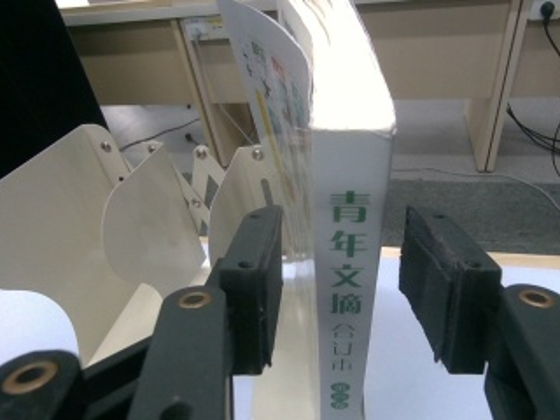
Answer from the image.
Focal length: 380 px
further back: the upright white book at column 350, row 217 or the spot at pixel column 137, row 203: The spot at pixel column 137, row 203
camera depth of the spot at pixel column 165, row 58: 153.6 centimetres
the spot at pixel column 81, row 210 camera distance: 34.0 centimetres
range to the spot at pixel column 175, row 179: 34.0 centimetres
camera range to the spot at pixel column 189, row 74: 154.1 centimetres
